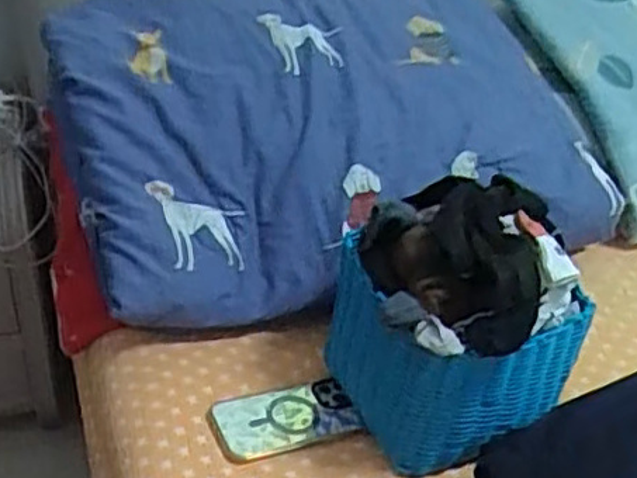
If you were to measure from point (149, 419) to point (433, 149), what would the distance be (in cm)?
46.9

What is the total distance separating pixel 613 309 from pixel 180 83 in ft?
2.029

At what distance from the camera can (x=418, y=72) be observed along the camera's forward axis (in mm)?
1117

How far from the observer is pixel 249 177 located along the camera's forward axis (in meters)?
0.995

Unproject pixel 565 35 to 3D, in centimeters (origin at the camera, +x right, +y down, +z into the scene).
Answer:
(37.0, -30.4, 125.2)

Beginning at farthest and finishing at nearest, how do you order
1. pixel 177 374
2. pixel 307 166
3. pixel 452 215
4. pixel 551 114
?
pixel 551 114 → pixel 307 166 → pixel 177 374 → pixel 452 215

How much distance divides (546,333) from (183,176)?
1.578 feet

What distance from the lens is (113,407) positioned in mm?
901

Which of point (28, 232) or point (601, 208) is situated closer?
point (601, 208)

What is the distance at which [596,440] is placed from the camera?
0.743m

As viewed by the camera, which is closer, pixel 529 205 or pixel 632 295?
pixel 529 205

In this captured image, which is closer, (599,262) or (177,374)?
(177,374)

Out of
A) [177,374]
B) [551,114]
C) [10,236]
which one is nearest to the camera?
[177,374]

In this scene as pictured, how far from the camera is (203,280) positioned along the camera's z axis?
3.064 feet

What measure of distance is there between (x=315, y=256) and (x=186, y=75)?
28.0 centimetres

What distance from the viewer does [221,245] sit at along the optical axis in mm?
966

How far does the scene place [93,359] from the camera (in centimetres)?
97.9

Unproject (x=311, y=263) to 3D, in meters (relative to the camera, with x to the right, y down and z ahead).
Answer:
(-0.008, 0.029, 0.972)

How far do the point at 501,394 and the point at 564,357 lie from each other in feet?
0.302

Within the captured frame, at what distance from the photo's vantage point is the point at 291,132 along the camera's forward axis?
1.005 m

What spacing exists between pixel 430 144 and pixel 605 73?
33.6 centimetres

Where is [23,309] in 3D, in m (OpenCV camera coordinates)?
(-0.465, 0.112, 1.313)

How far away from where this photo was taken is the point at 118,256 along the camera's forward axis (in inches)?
36.38
